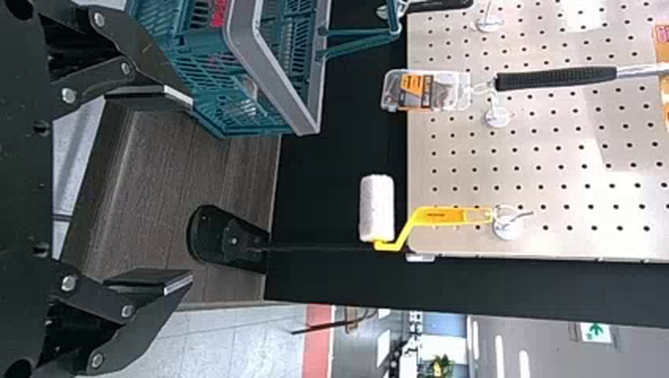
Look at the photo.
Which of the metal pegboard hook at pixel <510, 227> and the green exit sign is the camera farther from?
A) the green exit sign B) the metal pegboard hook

A) the green exit sign

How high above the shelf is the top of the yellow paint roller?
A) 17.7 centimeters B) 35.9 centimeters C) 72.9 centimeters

B) 35.9 centimeters

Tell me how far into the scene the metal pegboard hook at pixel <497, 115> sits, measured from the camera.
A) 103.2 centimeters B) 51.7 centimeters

B) 51.7 centimeters

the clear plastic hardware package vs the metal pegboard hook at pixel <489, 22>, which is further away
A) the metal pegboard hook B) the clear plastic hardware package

A) the metal pegboard hook

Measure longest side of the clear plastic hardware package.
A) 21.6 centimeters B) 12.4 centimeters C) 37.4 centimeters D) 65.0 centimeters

B) 12.4 centimeters

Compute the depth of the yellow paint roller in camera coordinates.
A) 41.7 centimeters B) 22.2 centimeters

A) 41.7 centimeters

